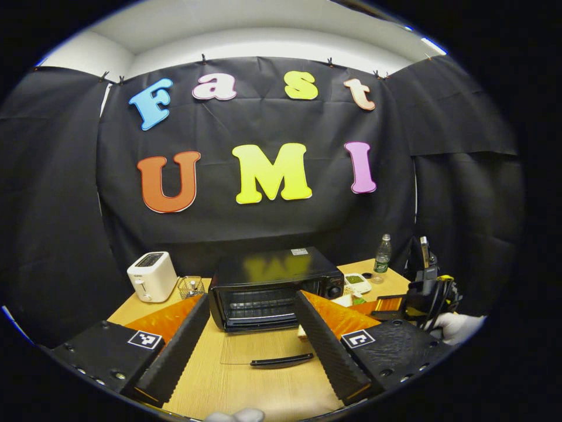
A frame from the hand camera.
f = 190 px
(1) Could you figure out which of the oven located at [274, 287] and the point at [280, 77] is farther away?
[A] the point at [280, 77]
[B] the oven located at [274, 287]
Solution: [A]
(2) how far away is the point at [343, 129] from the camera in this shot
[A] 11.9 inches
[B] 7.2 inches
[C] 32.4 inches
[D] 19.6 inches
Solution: [C]
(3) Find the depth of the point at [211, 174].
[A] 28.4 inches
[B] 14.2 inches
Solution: [A]
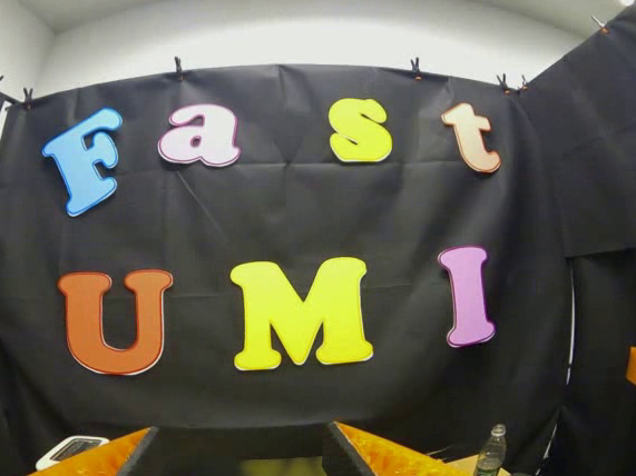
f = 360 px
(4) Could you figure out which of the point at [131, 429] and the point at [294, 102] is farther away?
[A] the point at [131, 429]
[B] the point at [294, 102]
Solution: [B]
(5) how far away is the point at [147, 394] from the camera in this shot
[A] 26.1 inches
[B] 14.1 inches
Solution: [A]
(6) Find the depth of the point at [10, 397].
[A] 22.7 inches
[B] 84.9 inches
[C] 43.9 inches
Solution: [A]
